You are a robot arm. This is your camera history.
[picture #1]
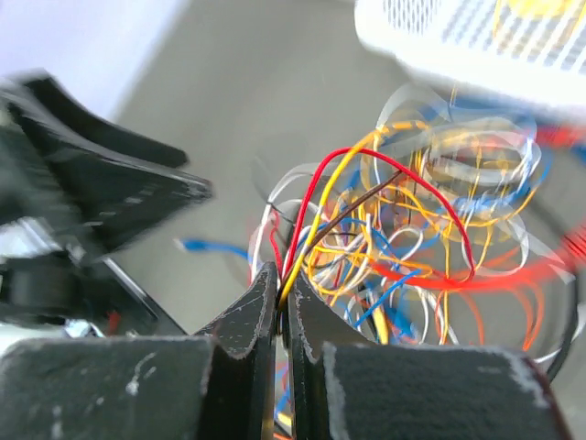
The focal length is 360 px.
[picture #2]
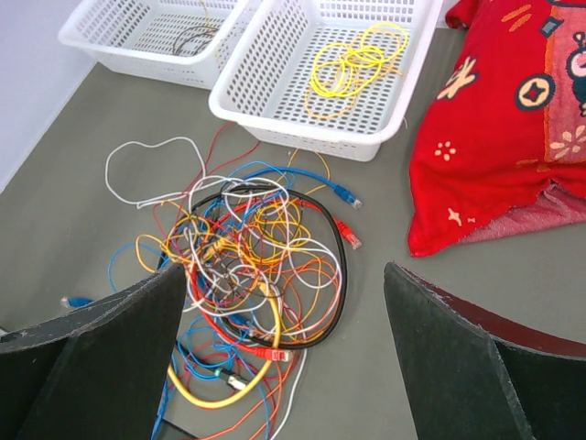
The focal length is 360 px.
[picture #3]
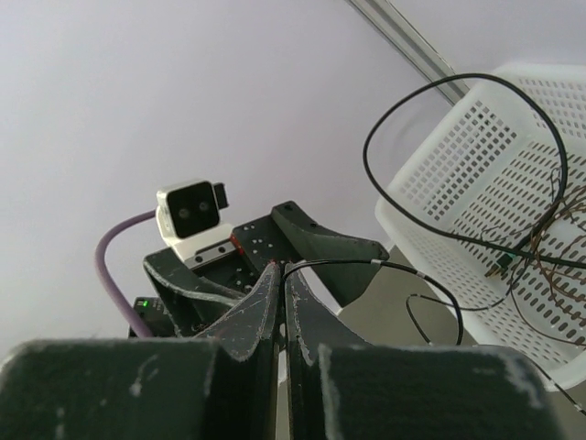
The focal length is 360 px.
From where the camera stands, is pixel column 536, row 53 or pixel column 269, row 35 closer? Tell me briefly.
Closer: pixel column 536, row 53
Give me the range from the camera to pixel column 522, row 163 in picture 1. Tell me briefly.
Roughly 349 millimeters.
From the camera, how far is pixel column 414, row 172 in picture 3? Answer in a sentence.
Pixel column 414, row 172 in picture 3 sits about 522 millimeters away.
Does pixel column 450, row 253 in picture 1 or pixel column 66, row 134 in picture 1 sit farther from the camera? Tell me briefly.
Pixel column 450, row 253 in picture 1.
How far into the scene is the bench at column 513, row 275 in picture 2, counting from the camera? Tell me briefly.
Roughly 417 millimeters from the viewpoint.
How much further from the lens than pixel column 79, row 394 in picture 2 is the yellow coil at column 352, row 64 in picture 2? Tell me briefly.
519 millimeters more distance.
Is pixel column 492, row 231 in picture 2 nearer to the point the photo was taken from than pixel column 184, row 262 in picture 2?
Yes
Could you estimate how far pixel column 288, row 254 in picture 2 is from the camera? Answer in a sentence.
I'd say 485 millimeters.
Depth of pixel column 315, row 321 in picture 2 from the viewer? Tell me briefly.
443 millimeters, roughly.
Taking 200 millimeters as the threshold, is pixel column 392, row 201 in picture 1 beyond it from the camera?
Yes
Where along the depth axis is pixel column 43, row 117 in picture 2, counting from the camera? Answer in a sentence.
It's roughly 763 millimeters from the lens.
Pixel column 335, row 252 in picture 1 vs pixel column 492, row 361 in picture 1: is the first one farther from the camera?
Yes
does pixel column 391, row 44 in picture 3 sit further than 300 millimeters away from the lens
Yes
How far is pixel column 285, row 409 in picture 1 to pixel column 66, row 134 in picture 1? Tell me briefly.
Approximately 176 millimeters.
